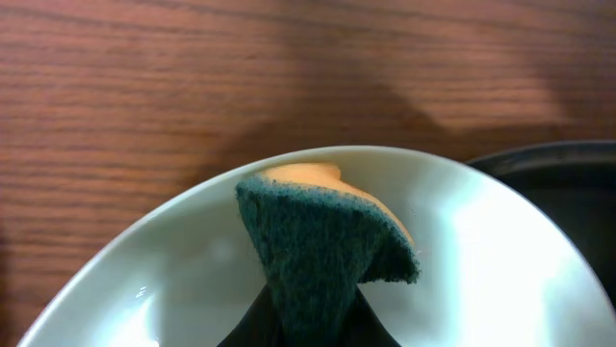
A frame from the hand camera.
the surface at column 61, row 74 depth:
0.131 meters
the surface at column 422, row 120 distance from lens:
0.138 meters
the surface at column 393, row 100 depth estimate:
0.139 meters
